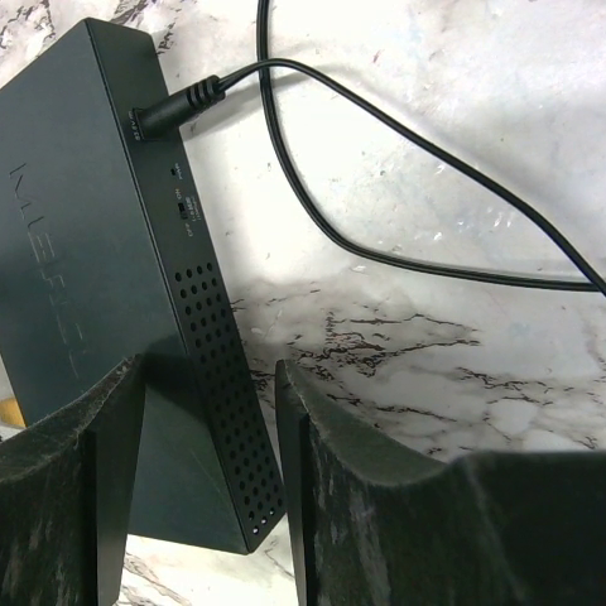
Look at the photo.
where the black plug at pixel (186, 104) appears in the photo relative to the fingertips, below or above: above
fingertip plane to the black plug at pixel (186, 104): 4.4cm
